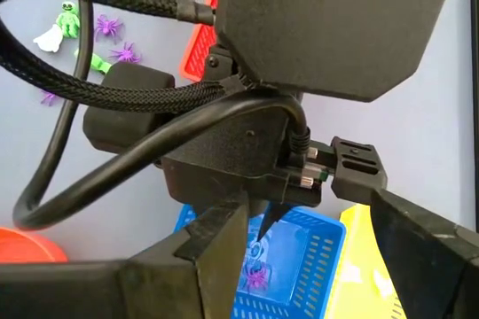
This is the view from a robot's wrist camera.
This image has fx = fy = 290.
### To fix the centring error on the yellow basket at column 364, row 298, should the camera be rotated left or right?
right

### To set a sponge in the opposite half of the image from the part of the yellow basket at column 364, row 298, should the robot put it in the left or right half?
left

